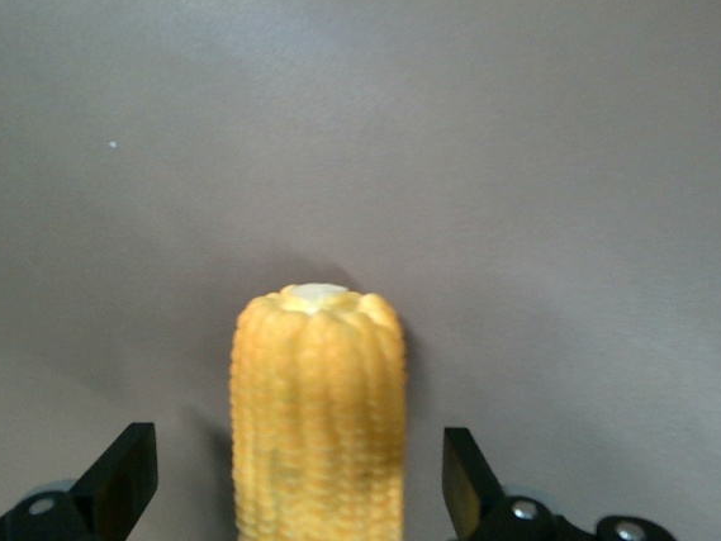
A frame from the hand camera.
How far do the fingertips need to slide left or right to match up with the corn seen at <318, 423>?
Answer:
Right by 0.6 cm.
As seen by the hand camera, should the hand move up or down to line up on the corn seen at <318, 423>?
Answer:
Up.
